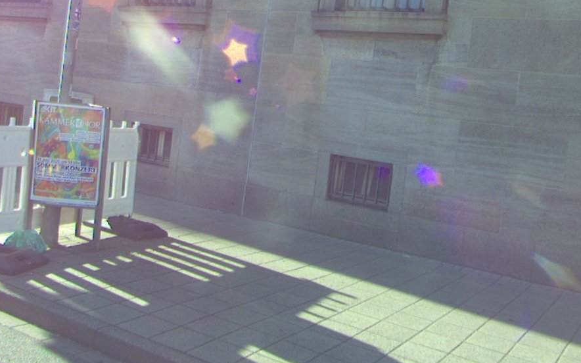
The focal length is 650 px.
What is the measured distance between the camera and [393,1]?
7.64 metres

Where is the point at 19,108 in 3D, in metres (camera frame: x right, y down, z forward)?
(-4.63, -1.21, 11.11)

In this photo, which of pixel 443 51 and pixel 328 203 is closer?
pixel 443 51

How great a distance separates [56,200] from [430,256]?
388 cm

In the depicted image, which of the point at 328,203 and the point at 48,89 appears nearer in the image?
the point at 328,203

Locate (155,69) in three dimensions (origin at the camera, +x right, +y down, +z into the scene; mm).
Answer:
(-1937, -1557, 9262)

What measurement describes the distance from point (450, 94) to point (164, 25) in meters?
4.28

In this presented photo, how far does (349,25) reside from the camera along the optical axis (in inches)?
295

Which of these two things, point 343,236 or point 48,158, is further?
point 343,236

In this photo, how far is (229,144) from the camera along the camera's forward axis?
8.56 m

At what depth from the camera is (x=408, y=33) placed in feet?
23.3

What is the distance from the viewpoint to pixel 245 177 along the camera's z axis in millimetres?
8439

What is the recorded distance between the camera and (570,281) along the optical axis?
6.38 m

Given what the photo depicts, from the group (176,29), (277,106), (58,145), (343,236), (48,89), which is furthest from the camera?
(48,89)

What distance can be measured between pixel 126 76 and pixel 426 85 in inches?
184

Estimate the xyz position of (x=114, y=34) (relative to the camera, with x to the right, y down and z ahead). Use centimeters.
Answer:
(-267, -215, 975)

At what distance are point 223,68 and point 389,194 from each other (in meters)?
2.81

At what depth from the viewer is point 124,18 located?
9457mm

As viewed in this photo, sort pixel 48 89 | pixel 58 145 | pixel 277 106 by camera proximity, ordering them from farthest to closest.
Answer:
pixel 48 89
pixel 277 106
pixel 58 145

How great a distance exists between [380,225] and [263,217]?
1615 mm

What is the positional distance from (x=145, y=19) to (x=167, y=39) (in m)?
0.45

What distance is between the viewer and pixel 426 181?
713cm

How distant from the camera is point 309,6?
310 inches
